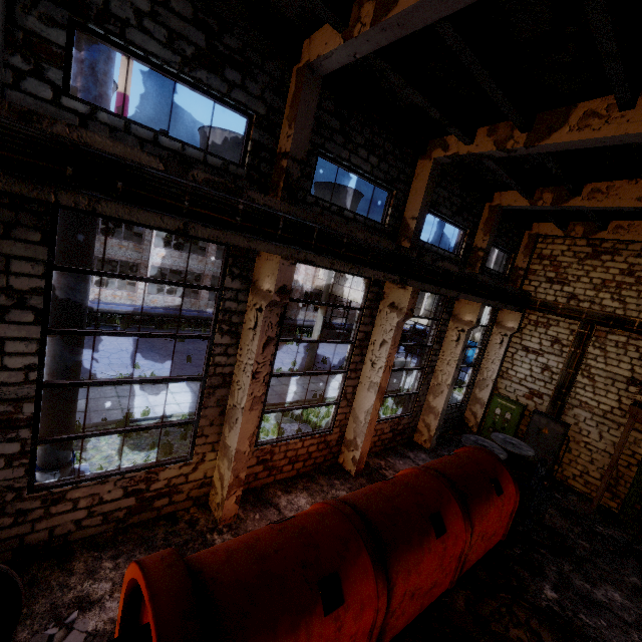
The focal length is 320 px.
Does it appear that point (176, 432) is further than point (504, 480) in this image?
Yes

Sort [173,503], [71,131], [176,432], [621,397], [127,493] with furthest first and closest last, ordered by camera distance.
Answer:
[621,397], [176,432], [173,503], [127,493], [71,131]

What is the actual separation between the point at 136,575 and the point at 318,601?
2.50 metres

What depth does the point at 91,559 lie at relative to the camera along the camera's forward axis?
20.4 ft

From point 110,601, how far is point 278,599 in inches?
140

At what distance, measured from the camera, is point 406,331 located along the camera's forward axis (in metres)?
34.3

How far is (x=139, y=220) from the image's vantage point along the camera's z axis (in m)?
4.77

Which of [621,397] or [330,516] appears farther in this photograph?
[621,397]

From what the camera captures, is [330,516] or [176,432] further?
[176,432]

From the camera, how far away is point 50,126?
3.94 meters

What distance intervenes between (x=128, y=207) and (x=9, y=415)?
157 inches

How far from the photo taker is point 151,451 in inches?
401

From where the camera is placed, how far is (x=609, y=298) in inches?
509

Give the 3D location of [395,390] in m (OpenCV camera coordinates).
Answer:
(4.94, 4.61, 21.23)

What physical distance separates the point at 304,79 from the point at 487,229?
29.6 feet

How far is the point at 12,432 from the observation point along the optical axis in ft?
17.5

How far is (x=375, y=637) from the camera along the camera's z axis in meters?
5.35

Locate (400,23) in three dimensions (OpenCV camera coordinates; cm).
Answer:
(116, -431, 466)

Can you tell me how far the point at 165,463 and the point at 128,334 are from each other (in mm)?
3178

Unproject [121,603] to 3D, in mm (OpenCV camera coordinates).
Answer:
(-2939, 4168, 4738)

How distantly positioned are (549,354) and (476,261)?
5.98 metres

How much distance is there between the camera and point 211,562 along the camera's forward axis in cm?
452

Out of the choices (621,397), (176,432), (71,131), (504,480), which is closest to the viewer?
(71,131)
